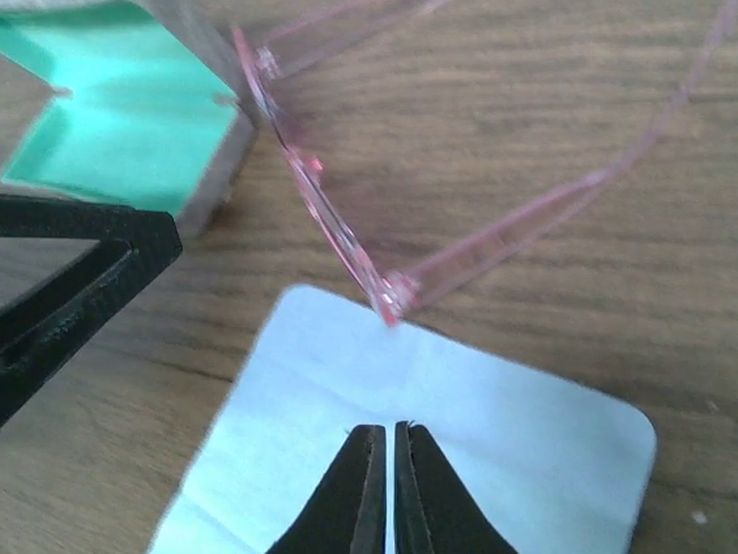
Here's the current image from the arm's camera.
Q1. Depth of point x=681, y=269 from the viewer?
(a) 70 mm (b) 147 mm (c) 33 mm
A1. b

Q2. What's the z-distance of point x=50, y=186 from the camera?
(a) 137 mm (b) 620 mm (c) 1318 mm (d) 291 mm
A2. d

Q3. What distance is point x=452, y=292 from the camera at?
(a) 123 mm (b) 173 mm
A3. b

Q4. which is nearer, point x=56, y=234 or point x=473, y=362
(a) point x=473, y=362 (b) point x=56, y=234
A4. b

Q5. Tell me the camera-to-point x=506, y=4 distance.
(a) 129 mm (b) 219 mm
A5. b

